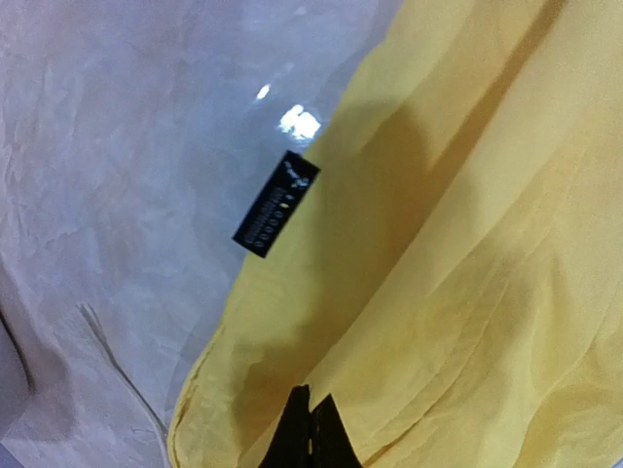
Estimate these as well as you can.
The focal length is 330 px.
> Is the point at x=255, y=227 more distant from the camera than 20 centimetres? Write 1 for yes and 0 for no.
0
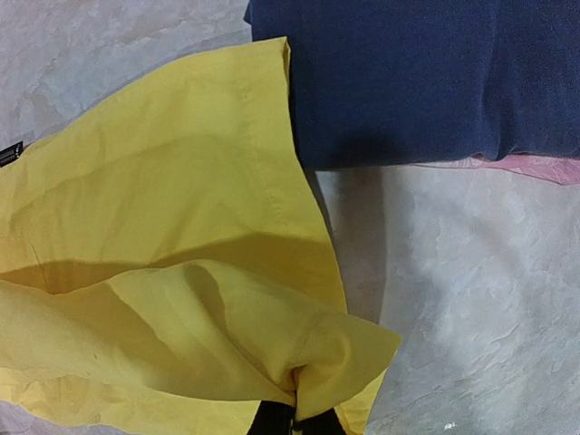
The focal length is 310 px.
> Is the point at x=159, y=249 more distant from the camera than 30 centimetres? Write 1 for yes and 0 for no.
0
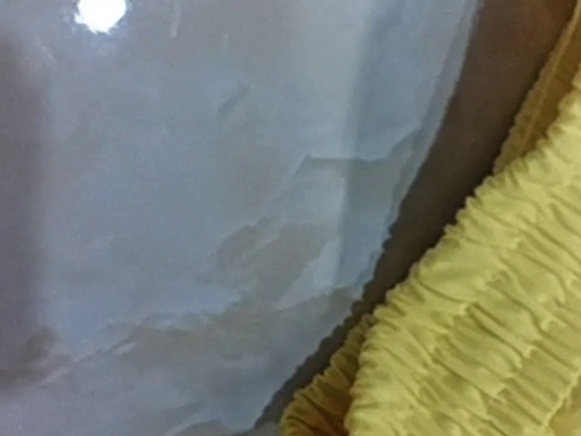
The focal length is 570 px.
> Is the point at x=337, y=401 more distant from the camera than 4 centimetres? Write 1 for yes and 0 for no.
1
